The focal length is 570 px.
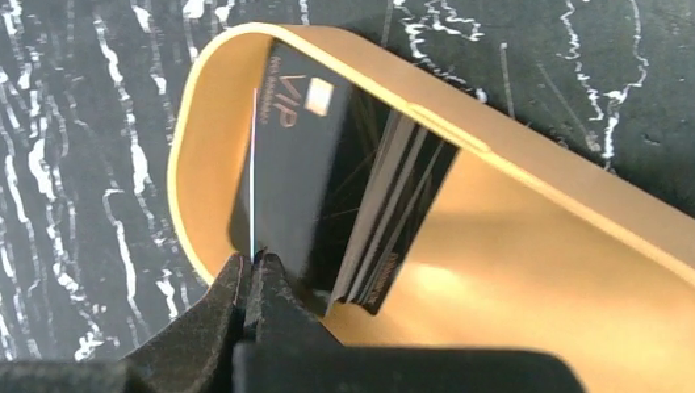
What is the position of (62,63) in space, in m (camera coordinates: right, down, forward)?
(-0.175, -0.082, 0.331)

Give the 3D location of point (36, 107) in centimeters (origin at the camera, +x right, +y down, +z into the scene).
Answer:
(-21.1, -6.1, 36.3)

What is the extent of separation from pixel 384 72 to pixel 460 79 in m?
0.033

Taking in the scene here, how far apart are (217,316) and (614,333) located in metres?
0.126

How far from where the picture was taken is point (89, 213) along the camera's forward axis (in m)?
0.349

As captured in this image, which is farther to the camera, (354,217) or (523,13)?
(354,217)

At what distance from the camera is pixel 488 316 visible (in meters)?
0.196

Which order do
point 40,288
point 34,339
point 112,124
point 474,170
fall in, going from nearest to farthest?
1. point 474,170
2. point 112,124
3. point 40,288
4. point 34,339

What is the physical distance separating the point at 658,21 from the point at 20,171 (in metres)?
0.407

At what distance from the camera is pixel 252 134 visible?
20.8 centimetres

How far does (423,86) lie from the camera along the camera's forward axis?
0.169 meters

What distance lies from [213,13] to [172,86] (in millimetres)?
46

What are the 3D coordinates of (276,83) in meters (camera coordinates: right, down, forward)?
(-0.025, -0.039, 0.195)

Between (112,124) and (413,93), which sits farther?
(112,124)

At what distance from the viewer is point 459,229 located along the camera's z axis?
0.637 feet

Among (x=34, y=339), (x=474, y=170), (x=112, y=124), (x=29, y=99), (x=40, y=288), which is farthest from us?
(x=34, y=339)

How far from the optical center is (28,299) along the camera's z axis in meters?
0.441

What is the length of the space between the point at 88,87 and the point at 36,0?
74 millimetres

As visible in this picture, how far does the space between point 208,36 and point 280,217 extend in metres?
0.097

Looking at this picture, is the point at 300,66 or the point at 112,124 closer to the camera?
the point at 300,66

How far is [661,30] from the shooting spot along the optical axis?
0.153 meters

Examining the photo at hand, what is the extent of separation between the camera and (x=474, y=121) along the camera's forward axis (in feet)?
0.511

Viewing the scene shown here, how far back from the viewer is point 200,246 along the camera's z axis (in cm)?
22.0
